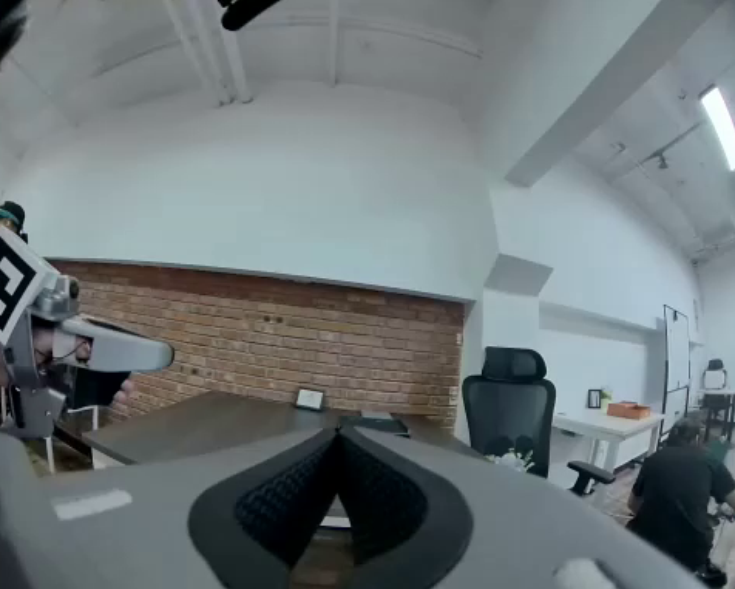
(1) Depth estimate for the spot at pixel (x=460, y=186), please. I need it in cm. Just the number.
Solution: 139.6
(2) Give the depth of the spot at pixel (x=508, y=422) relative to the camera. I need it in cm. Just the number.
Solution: 91.6
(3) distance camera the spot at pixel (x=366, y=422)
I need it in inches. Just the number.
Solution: 30.7
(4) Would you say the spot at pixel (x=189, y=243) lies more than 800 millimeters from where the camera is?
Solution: yep
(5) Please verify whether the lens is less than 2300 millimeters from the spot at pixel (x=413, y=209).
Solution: yep
